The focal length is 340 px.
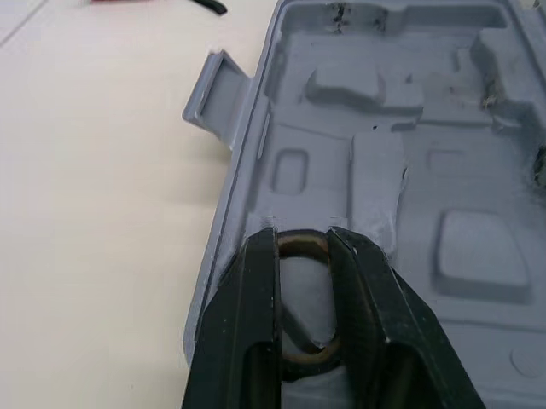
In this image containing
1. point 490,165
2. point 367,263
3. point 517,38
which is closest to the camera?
point 367,263

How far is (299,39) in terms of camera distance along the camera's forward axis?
0.184 m

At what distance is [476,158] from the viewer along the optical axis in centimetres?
12.6

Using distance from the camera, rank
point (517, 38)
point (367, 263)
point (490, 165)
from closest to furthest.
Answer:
point (367, 263) → point (490, 165) → point (517, 38)

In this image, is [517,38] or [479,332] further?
[517,38]

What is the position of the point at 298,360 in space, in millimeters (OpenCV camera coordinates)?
(6, 38, 81)

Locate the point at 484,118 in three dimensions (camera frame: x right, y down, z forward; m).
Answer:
(0.086, -0.035, 0.136)

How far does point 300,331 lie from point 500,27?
0.573ft

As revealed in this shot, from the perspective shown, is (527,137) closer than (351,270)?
No

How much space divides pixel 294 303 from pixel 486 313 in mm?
55

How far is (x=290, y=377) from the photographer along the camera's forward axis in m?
0.079

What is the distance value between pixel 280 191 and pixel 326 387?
0.066m

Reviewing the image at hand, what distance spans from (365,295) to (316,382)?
2.9cm

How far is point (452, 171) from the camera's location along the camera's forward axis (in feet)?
0.405

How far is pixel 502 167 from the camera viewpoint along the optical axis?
12.3 centimetres

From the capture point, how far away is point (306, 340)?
89mm

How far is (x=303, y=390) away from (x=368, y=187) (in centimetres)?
6.7

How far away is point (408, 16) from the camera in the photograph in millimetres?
180

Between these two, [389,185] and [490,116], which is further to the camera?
[490,116]

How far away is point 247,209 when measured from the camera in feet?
0.377

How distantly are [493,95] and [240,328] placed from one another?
142 millimetres

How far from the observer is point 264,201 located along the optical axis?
4.72 inches

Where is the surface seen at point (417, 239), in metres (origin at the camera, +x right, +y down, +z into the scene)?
(0.046, 0.011, 0.108)
